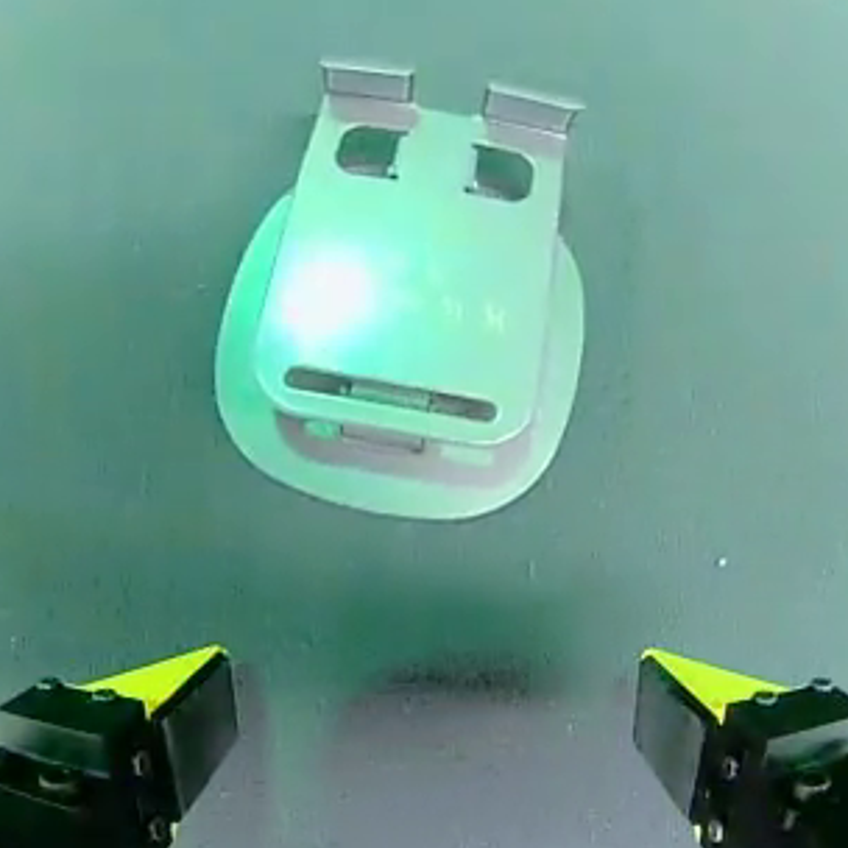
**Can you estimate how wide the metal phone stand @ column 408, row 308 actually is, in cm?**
8.3 cm

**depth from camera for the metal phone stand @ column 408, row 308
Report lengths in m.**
0.114 m

